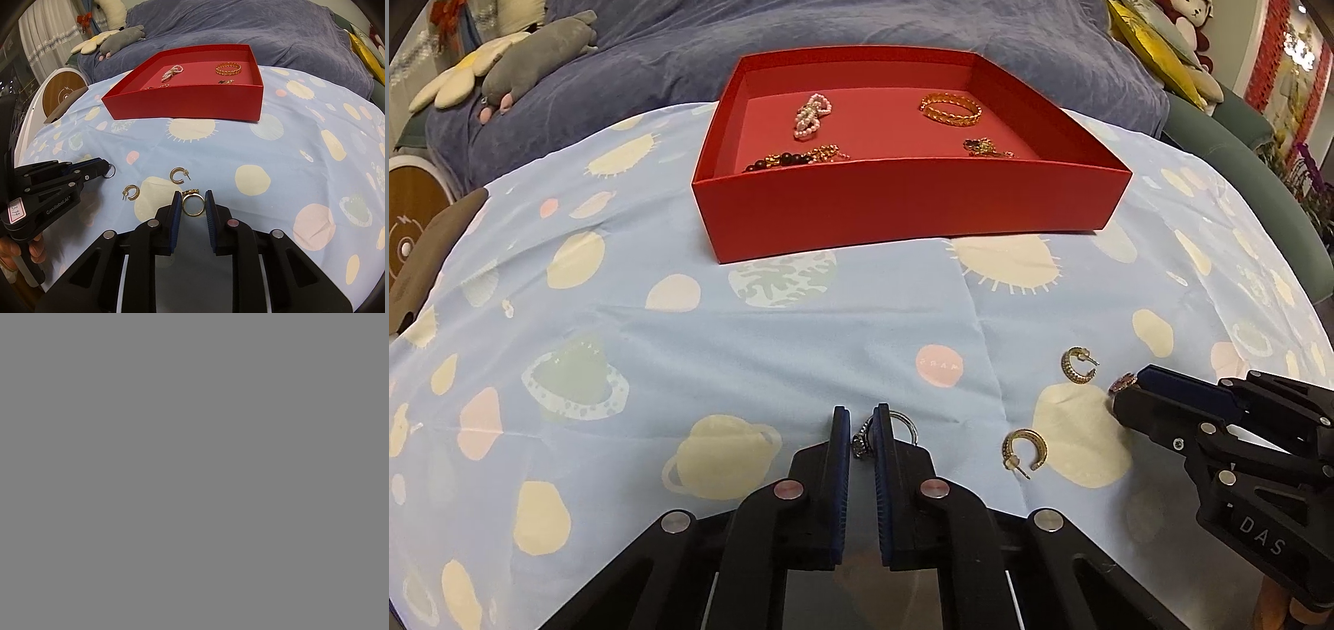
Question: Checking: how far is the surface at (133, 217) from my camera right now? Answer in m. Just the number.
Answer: 0.124

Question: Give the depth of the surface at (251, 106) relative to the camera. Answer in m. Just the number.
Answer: 0.153

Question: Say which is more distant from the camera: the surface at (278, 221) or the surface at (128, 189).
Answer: surface at (128, 189)

